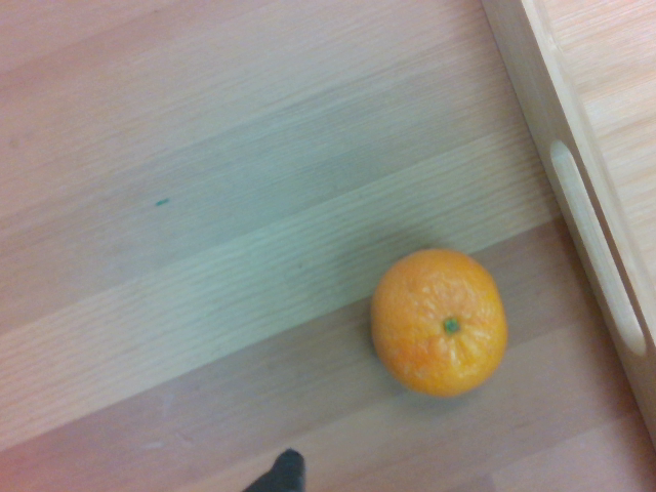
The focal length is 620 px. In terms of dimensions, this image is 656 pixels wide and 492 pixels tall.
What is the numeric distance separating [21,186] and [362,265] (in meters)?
0.14

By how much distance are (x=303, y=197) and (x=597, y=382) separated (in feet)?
0.48

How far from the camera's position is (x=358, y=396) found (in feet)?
0.85

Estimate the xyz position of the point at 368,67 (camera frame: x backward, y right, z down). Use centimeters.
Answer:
(-26.7, 1.7, -7.4)

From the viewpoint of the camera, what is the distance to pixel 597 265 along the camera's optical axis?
0.805 ft

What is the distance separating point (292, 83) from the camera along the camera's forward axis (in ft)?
0.87

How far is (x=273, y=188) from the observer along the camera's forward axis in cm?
26.2

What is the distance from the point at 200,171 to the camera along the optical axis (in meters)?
0.26

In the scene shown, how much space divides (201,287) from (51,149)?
0.08 metres

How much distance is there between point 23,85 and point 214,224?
98mm

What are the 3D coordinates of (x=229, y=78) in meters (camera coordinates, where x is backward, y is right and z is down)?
(-0.264, -0.042, -0.069)

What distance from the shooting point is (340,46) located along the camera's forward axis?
0.27 meters

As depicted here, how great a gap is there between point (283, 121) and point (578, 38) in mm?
132

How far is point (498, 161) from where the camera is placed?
0.872 feet

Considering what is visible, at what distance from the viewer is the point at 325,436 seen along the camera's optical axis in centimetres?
25.7

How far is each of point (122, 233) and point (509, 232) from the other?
16.2cm

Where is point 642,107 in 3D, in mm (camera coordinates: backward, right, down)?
(-269, 134, -57)

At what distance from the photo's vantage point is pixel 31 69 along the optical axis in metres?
0.26
